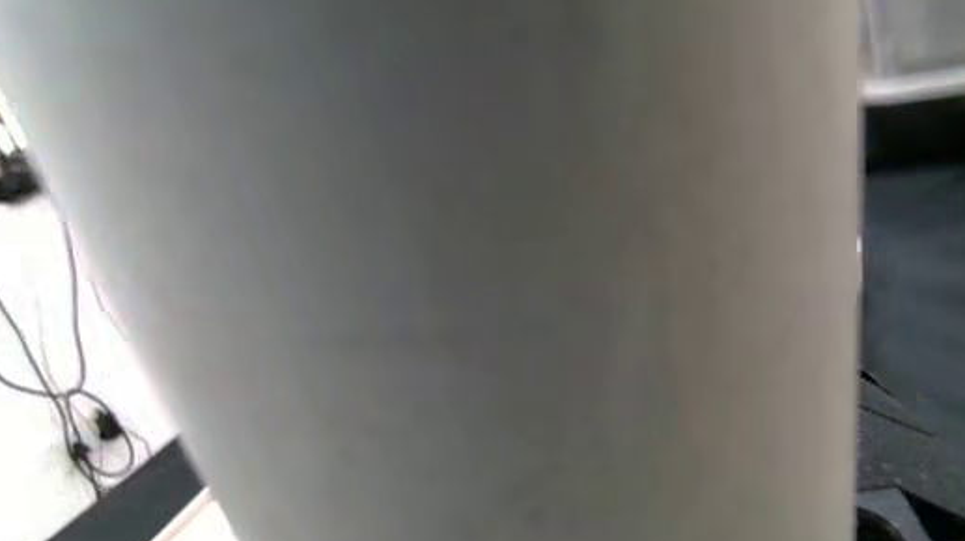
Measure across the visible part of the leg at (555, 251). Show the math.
Physical span: about 5.9 cm
Opposite edges: (86, 251), (857, 251)
Span in pixels = 857 - 86 = 771 px
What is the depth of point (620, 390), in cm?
5.2
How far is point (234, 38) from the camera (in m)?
0.042
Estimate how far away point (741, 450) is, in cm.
5.7
